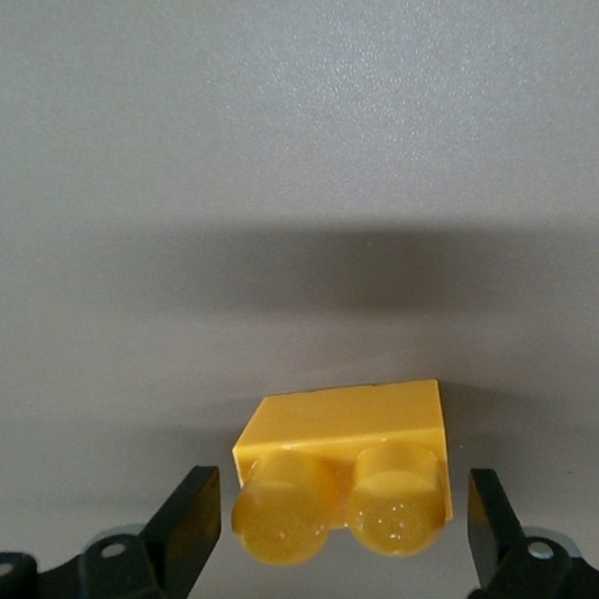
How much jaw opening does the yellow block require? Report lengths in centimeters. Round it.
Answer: 6
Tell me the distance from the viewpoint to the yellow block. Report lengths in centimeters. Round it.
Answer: 15
